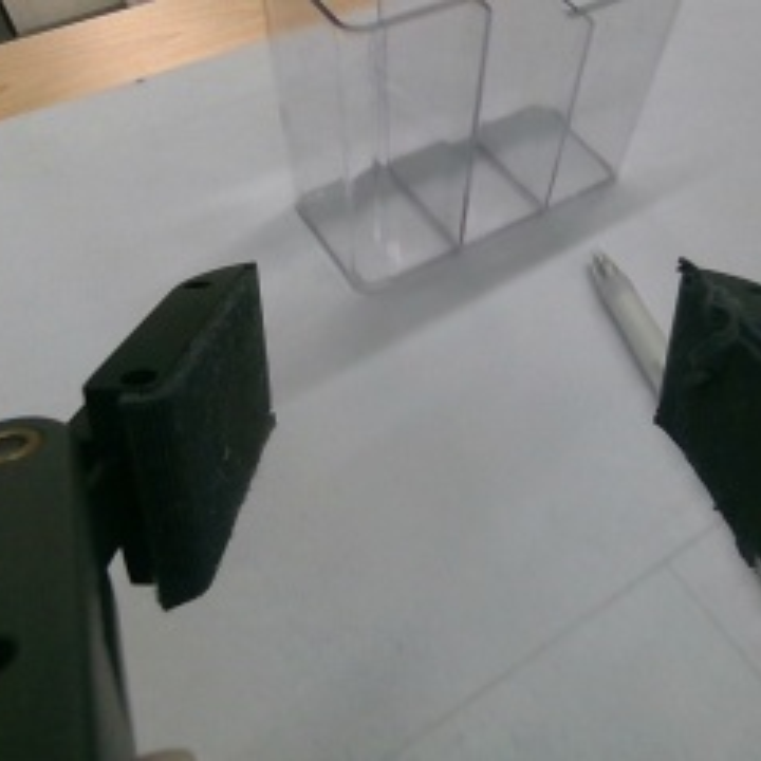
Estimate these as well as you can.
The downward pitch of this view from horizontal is 57 deg.
